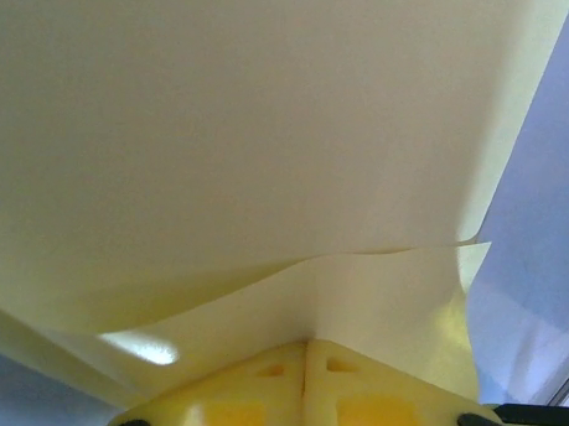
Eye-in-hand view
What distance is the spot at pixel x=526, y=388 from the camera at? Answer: 20.0 cm
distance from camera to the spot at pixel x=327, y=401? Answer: 6.9 cm
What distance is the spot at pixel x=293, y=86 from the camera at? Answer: 6.3 cm
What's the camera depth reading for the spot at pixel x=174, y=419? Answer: 6.6 cm
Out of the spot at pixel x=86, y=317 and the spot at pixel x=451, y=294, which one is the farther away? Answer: The spot at pixel x=451, y=294
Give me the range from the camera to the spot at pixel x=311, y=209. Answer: 7.6 cm
